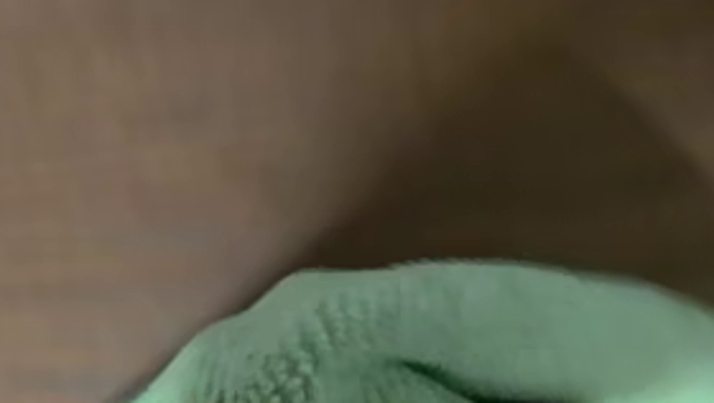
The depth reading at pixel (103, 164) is 10.2 inches.
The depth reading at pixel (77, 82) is 10.4 inches.
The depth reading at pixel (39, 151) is 10.3 inches.
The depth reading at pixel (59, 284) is 10.1 inches.
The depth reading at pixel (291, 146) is 10.0 inches.
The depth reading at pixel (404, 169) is 9.9 inches.
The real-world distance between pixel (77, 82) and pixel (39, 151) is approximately 1.0 inches.
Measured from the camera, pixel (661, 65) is 9.8 inches away.
